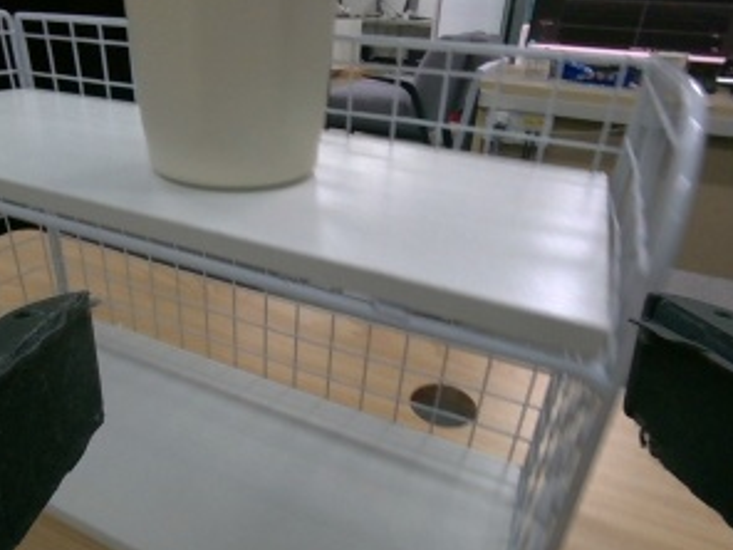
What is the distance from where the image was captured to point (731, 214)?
136.2cm

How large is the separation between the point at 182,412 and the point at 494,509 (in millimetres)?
200

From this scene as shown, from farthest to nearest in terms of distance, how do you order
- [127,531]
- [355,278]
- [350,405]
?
1. [350,405]
2. [127,531]
3. [355,278]

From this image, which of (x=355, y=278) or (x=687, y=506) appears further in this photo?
(x=687, y=506)

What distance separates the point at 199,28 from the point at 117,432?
26.1 cm

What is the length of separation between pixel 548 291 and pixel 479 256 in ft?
0.08

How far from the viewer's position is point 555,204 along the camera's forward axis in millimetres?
209

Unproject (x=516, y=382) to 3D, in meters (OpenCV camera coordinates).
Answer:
(0.116, 0.084, 0.433)

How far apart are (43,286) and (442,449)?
1.376 ft

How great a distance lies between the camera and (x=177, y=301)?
0.49m

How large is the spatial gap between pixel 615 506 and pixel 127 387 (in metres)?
0.32

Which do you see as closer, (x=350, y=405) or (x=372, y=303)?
(x=372, y=303)

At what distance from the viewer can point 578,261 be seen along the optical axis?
0.533 feet

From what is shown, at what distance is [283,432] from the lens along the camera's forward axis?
1.111 ft

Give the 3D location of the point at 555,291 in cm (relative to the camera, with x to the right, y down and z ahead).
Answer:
(4.8, 0.4, 14.4)

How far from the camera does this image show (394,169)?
0.24 meters

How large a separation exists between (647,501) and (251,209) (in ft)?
1.01

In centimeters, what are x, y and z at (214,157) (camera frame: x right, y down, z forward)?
(-5.4, -4.2, 18.6)

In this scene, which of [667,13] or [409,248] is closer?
[409,248]

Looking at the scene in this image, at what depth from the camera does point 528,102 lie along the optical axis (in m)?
1.38

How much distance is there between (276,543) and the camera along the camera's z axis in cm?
27.1

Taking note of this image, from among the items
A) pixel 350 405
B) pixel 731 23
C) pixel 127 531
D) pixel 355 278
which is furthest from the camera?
pixel 731 23

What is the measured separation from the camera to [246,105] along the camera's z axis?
0.587 feet
